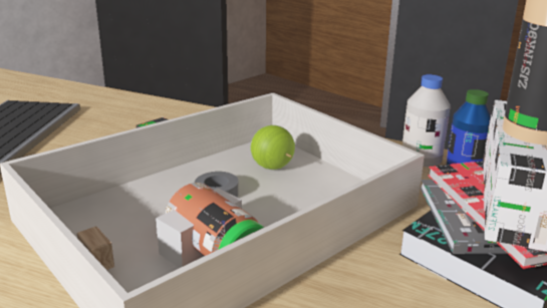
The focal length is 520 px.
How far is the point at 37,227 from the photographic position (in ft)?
1.868

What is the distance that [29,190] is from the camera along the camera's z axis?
573mm

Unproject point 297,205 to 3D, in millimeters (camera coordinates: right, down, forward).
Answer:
(32, 66, 683)

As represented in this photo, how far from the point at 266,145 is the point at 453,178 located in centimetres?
25.6

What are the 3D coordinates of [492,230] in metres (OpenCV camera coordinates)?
(0.219, 0.077, 0.508)

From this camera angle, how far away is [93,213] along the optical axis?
0.667 meters

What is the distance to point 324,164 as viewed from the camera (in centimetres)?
78.8

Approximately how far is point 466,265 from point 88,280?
0.360 meters

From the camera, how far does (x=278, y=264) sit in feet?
1.746

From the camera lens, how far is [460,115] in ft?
2.392

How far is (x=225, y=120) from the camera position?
2.647 ft

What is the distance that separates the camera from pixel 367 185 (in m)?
0.591

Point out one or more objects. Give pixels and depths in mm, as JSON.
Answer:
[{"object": "bottle", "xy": [470, 129], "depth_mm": 719}, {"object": "box", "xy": [535, 190], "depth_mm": 476}]
